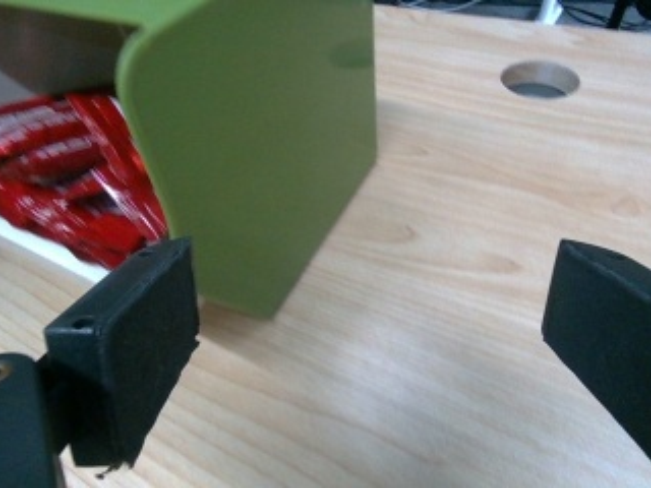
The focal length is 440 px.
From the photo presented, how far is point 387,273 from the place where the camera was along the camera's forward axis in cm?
20.7

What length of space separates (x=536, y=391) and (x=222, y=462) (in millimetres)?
118

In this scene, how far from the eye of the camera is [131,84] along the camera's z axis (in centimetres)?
9.7

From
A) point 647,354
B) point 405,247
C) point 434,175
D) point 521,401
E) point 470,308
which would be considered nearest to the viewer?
point 647,354

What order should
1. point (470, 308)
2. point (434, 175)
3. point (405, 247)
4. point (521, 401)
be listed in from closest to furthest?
point (521, 401)
point (470, 308)
point (405, 247)
point (434, 175)

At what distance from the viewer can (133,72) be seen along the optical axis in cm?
9.6

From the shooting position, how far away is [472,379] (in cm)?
17.0

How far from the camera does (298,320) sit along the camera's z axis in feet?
0.64

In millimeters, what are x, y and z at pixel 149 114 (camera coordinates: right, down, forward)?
(-41, -30, 103)

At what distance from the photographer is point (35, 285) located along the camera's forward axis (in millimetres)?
224

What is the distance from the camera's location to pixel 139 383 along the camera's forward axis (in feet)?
0.23

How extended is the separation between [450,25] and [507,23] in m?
0.04

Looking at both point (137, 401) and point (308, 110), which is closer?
point (137, 401)

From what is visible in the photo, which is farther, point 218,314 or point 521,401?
point 218,314

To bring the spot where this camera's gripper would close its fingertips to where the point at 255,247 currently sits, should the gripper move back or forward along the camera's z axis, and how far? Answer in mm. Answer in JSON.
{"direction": "forward", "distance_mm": 52}

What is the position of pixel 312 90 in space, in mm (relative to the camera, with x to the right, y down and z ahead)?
(-5, -59, 168)

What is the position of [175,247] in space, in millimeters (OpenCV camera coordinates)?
(-29, 1, 85)

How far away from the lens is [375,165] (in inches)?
10.21

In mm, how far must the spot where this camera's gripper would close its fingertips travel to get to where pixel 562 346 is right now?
48

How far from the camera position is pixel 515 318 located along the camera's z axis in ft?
0.61

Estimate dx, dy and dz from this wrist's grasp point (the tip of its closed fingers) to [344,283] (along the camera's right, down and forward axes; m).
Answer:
(0.000, 0.012, 0.094)

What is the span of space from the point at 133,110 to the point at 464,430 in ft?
0.48

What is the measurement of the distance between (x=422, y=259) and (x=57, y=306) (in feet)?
0.58

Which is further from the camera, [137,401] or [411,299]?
[411,299]

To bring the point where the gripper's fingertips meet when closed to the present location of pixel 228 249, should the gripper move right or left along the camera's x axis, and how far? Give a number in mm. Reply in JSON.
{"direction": "left", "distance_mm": 42}

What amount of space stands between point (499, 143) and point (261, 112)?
0.17 meters

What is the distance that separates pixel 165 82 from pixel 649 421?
117mm
